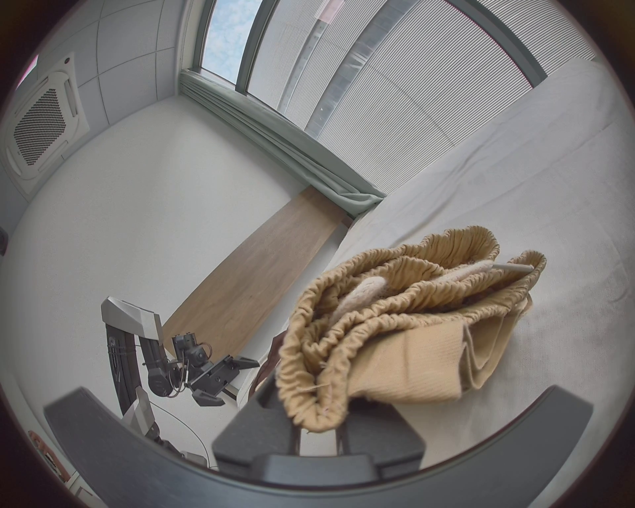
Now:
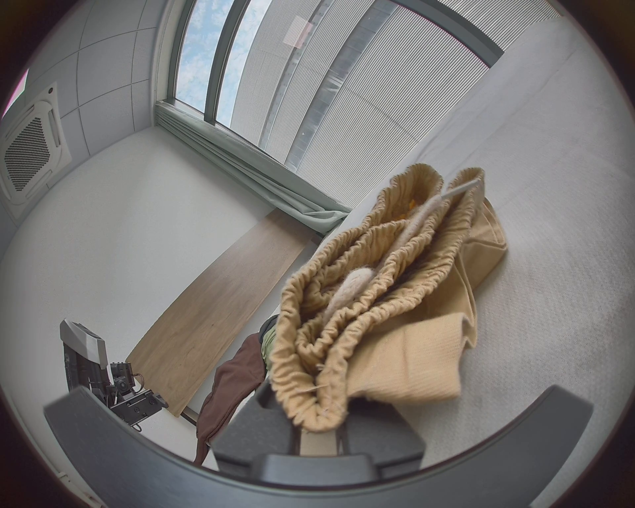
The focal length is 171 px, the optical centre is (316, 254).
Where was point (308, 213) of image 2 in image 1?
[343, 194]
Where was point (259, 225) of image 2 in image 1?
[293, 201]
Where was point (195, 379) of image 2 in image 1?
[232, 349]
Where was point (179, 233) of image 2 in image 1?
[213, 205]
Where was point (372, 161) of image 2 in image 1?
[412, 152]
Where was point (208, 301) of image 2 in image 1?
[247, 273]
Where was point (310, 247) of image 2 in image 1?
[341, 228]
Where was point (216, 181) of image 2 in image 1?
[248, 154]
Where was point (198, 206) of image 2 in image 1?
[231, 178]
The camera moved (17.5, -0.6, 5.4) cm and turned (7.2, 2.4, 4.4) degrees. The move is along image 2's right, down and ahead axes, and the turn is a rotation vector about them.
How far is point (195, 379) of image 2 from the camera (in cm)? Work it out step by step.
Match in image 1: (232, 349)
Lens distortion: too large to triangulate
Depth ≈ 60.4 cm
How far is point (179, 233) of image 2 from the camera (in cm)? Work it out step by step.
Match in image 1: (213, 205)
Lens distortion: too large to triangulate
Depth ≈ 95.9 cm
